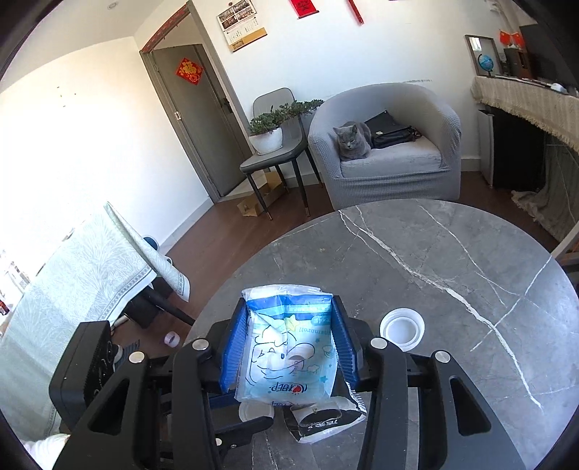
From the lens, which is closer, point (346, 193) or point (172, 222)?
point (346, 193)

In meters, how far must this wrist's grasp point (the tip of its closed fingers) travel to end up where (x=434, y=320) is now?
0.139

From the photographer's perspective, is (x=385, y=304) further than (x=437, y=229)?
No

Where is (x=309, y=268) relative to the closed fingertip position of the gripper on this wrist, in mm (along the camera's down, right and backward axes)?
(-5, 25, -150)

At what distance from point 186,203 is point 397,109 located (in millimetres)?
2065

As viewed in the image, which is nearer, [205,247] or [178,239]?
[205,247]

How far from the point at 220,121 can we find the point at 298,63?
149.0 cm

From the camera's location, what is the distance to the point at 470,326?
5.42 inches

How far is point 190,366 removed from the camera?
0.064 metres

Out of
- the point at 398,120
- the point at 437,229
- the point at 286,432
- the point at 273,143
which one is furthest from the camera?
the point at 273,143

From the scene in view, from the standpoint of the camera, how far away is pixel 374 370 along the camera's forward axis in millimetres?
66

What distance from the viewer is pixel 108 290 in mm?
494

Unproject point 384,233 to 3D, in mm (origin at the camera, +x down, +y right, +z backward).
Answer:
(-14, 127, -277)

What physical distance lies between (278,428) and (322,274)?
0.582 feet

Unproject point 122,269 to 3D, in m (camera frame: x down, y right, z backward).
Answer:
(0.076, -0.502, -0.527)

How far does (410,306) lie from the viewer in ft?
0.606

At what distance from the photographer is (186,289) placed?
27.02 inches

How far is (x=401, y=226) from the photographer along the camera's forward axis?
27.3 cm

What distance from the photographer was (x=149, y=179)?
5.687 ft

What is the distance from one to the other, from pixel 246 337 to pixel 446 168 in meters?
1.028

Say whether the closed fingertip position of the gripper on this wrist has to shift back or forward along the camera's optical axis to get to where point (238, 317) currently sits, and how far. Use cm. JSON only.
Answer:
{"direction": "back", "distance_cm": 3.1}

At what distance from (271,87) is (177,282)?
1.463 metres

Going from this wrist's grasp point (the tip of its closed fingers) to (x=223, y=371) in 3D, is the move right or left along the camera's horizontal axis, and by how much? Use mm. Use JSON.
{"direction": "left", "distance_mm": 25}

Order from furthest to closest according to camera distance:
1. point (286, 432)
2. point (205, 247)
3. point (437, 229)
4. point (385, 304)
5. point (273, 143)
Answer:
point (205, 247) > point (273, 143) > point (437, 229) > point (385, 304) > point (286, 432)

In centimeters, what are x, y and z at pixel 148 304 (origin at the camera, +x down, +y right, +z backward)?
(37.6, -86.3, -113.5)

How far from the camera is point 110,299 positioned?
49.6 cm

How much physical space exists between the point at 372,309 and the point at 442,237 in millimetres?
134
